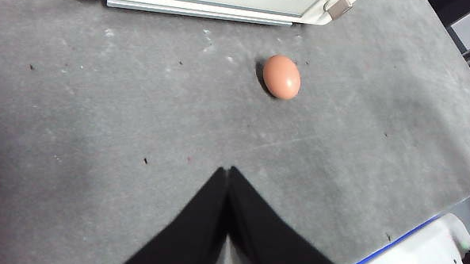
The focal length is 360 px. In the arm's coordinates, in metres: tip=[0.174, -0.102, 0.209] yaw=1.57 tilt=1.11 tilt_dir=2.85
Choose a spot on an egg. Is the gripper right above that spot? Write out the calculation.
Egg: pixel (281, 75)
Going straight down, the gripper lands: below the picture
Gap right in the picture ~ 0.163 m
Gap up in the picture ~ 0.233 m
Picture right, in the arm's axes = (cos(yaw), sin(yaw)) = (cos(1.57), sin(1.57)) = (0.001, 1.000)
Picture up, in the arm's axes = (-sin(yaw), cos(yaw)) = (-1.000, 0.001)
Move = gap right * picture right + gap up * picture up = 0.163 * (0.001, 1.000) + 0.233 * (-1.000, 0.001) = (-0.233, 0.163) m
New position = tip + move = (0.174, -0.102) + (-0.233, 0.163) = (-0.059, 0.061) m
Distance to move = sqrt((-0.233)**2 + 0.163**2) = 0.284 m
Lined up (within 0.02 m)? 0.284 >= 0.02, so no
